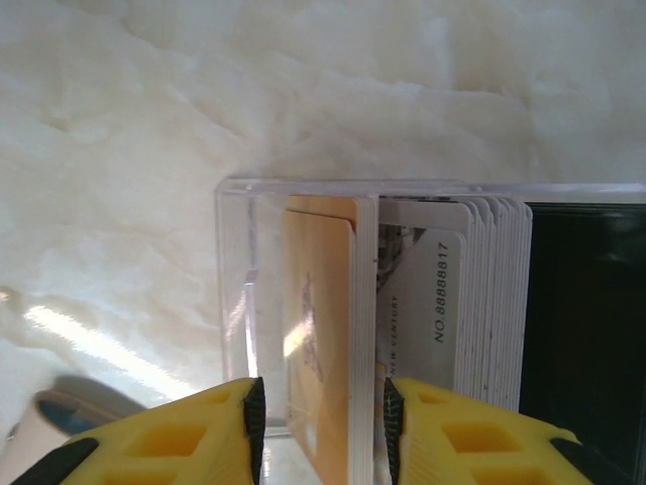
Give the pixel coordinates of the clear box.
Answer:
(232, 303)

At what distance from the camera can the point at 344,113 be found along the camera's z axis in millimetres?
150

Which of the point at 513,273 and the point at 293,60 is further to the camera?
the point at 293,60

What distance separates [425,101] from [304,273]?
0.08 metres

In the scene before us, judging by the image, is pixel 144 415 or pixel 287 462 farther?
pixel 287 462

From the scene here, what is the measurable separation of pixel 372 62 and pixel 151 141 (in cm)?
8.8

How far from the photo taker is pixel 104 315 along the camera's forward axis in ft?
0.51

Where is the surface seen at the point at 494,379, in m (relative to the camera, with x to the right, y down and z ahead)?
(0.042, 0.033, 0.097)

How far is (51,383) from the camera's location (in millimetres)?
159

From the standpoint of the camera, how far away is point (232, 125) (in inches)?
5.85

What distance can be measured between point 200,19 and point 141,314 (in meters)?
0.11

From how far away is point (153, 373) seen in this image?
0.16 metres

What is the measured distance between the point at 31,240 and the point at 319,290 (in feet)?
0.38

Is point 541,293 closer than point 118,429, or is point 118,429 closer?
point 118,429

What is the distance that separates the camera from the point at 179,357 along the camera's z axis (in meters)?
0.16

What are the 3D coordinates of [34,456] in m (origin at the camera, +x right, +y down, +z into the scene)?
(-0.109, 0.079, 0.149)

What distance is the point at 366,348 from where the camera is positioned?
4.01 inches

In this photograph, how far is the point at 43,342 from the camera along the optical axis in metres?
0.16
